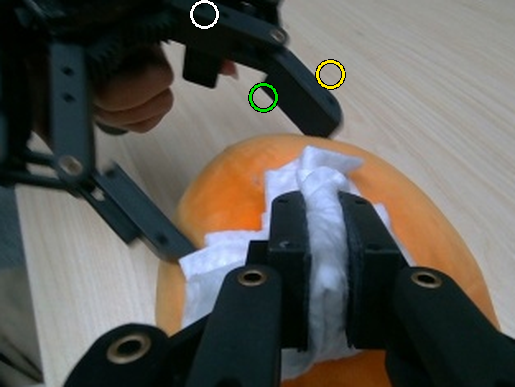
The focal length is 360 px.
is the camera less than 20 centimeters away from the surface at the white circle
yes
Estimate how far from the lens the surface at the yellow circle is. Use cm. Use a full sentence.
The distance between the camera and the surface at the yellow circle comes out to 33.1 centimeters.
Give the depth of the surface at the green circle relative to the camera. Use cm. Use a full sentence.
Along the camera's viewing axis, the surface at the green circle is 31.7 centimeters out.
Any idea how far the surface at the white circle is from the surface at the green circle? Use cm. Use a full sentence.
The segment joining the surface at the white circle and the surface at the green circle has a length of 17.2 centimeters.
